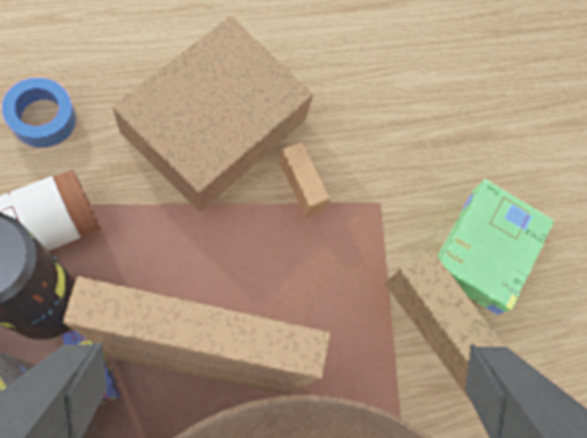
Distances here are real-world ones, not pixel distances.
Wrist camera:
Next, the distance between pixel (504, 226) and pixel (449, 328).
approx. 10.4 cm
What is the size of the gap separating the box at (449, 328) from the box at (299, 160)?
approx. 7.5 cm
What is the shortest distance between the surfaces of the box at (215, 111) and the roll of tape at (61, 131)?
approx. 3.4 cm
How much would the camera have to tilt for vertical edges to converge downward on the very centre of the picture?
approx. 20°
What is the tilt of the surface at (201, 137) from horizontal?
approx. 0°
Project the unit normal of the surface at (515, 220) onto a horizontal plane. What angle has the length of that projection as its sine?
approx. 0°
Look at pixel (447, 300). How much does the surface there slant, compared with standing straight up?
approx. 90°
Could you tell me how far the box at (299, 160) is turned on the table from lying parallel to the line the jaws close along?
approx. 64°
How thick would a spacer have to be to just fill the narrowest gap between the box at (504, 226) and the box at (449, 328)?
approx. 0.5 cm
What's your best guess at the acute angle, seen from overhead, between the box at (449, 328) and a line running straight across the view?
approx. 55°
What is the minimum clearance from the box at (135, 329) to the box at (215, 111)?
approx. 9.9 cm
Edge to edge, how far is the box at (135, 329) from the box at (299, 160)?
approx. 11.6 cm
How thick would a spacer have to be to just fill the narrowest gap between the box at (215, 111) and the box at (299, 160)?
approx. 1.2 cm
